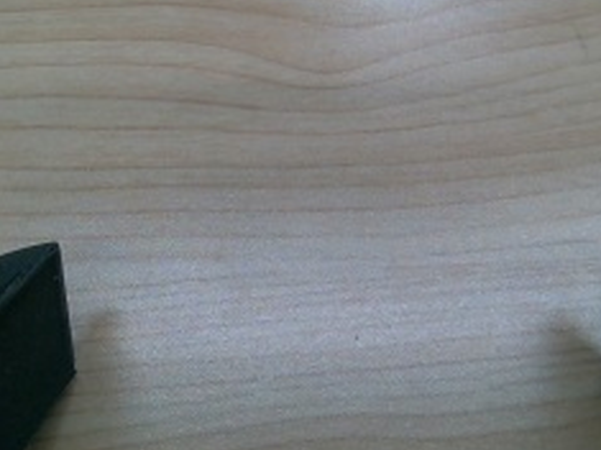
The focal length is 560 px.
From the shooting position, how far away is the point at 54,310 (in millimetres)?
78

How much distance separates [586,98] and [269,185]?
7.2 centimetres

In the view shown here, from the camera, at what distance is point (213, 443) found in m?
0.09

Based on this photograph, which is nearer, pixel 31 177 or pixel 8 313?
pixel 8 313

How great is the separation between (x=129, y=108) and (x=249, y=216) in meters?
0.04

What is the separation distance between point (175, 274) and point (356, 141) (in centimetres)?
4.6

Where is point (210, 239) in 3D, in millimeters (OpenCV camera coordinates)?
(-17, 3, 106)

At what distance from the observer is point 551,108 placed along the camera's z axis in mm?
121

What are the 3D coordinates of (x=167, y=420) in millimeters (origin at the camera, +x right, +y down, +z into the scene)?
(-22, 32, 91)

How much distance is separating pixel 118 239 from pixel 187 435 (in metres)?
0.04

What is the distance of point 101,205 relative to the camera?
0.357 ft

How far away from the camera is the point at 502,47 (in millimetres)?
129

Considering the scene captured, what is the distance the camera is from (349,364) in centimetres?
9.5

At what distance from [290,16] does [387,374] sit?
0.09 metres

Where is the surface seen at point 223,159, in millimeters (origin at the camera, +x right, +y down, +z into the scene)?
(-16, -13, 114)

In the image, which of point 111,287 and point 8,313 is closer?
point 8,313

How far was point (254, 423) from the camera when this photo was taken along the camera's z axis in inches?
3.57

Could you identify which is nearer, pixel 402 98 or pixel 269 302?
pixel 269 302

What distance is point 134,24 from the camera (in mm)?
131

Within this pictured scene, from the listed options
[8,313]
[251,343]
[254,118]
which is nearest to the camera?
[8,313]

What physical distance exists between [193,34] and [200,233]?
2.06 inches

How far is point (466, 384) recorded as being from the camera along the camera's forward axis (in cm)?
9.4

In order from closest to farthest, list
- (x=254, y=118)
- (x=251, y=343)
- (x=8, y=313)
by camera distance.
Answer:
(x=8, y=313) → (x=251, y=343) → (x=254, y=118)
